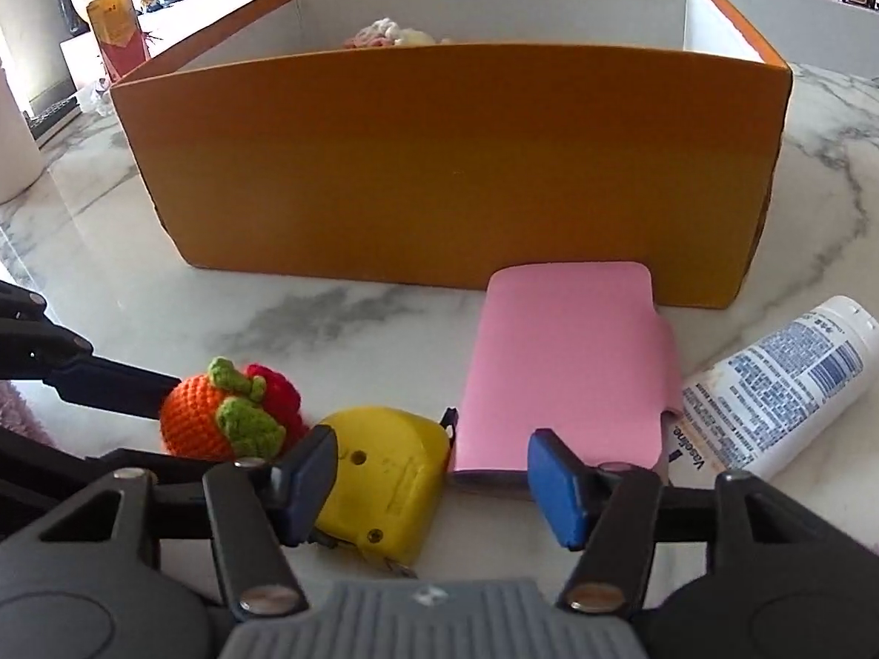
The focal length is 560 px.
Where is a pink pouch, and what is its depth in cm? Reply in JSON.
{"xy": [574, 351], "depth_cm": 19.8}
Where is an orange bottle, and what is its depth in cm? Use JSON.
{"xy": [112, 13], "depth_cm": 53.8}
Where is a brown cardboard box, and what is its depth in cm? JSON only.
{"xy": [602, 110], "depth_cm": 18.2}
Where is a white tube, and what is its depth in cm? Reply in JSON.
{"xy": [750, 411], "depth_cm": 17.5}
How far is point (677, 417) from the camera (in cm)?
18.1
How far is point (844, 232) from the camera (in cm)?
26.1
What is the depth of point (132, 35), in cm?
57.2
